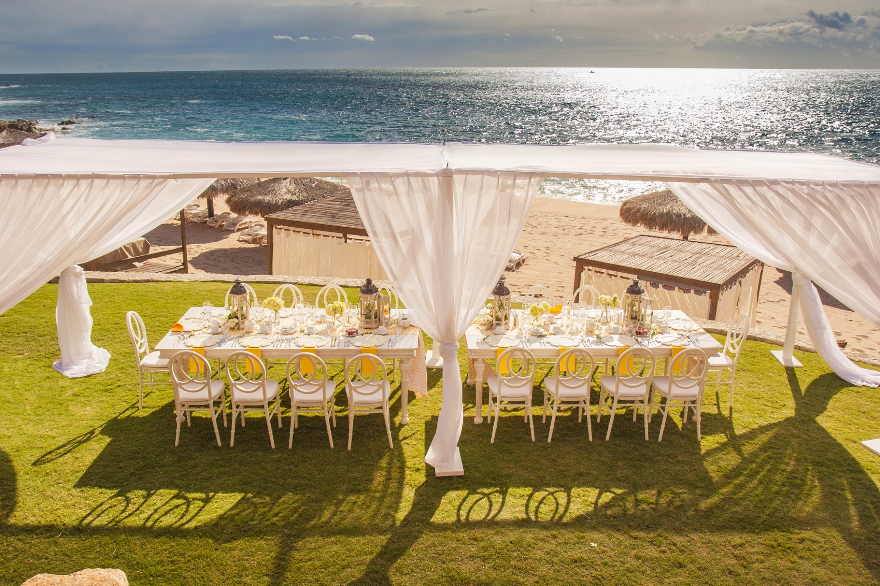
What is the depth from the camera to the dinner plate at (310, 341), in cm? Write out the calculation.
Edge pixels: (294, 341), (329, 341)
Real span across the line of sight: about 33.2 cm
Span in the image = 329 - 294 = 35 px
Focal length: about 600 px
Depth = focal length * real span / span in the image = 600 * 33.2 / 35 = 569.1 cm
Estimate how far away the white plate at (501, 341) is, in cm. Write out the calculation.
Edge pixels: (484, 341), (519, 341)
Real span across the line of sight: about 33.5 cm
Span in the image = 519 - 484 = 35 px
Depth = focal length * real span / span in the image = 600 * 33.5 / 35 = 574.3 cm
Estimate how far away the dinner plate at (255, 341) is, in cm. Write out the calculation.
Edge pixels: (239, 343), (271, 339)
Real span across the line of sight: about 30.4 cm
Span in the image = sqrt((271 - 239)^2 + (343 - 339)^2) = 32 px
Depth = focal length * real span / span in the image = 600 * 30.4 / 32 = 570.0 cm
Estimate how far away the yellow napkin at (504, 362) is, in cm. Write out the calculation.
Edge pixels: (503, 348), (503, 376)
Real span across the line of sight: about 27.4 cm
Span in the image = 376 - 348 = 28 px
Depth = focal length * real span / span in the image = 600 * 27.4 / 28 = 587.1 cm
